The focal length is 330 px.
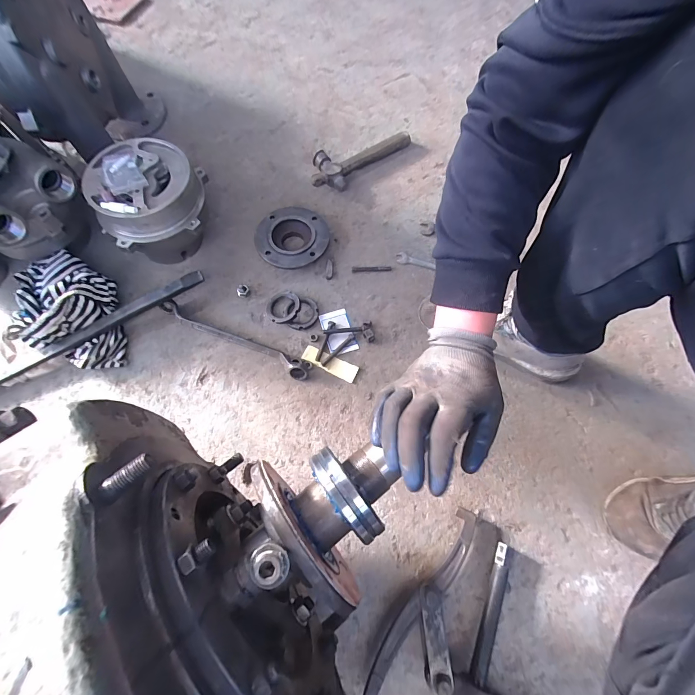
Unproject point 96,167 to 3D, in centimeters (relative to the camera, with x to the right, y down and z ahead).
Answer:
(-44.3, -31.8, 58.4)

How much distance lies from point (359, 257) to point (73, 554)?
0.644m

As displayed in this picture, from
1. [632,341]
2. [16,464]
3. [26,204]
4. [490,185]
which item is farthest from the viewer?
[632,341]

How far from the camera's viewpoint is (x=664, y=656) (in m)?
0.248

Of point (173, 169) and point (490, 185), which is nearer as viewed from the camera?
point (490, 185)

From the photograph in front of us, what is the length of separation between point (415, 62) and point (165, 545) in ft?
4.117

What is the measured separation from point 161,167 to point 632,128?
68.1 cm

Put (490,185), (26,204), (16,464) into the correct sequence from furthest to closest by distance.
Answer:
(26,204)
(490,185)
(16,464)

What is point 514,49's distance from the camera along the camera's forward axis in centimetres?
26.2

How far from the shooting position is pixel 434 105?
2.902ft

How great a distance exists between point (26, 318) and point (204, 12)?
1.061m

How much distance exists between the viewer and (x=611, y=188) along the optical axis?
259mm

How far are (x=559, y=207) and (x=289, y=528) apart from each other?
14.98 inches

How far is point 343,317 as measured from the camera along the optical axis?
667 millimetres

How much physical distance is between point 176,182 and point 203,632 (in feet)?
2.109

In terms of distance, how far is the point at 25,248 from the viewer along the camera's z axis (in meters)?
0.620

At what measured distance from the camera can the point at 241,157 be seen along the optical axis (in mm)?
804

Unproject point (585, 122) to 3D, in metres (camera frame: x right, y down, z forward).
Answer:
(0.186, -0.176, 0.259)

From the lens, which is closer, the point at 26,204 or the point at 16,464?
the point at 16,464

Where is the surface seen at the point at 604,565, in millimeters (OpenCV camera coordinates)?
(407, 346, 524)

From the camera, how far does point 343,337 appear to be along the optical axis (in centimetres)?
65.1

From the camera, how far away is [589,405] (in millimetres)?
614

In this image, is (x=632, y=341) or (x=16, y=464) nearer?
(x=16, y=464)
